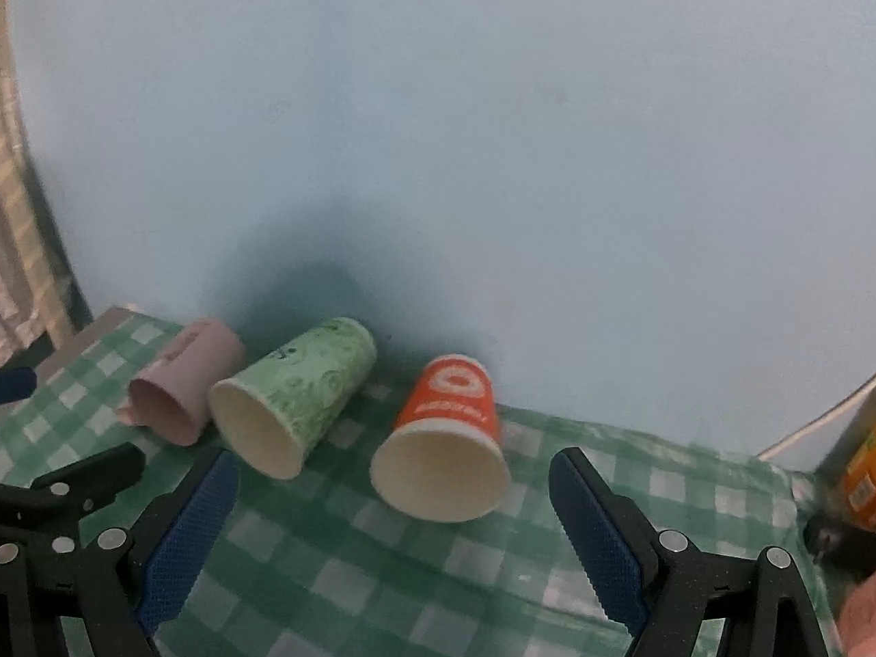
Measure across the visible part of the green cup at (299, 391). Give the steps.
Physical size ≈ 7.0 cm
Endpoints: (276, 350), (324, 433)
Apparent size = √((324 - 276)² + (433 - 350)²) = 96 px
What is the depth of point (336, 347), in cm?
32.7
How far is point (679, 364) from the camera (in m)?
0.276
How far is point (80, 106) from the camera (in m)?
0.332
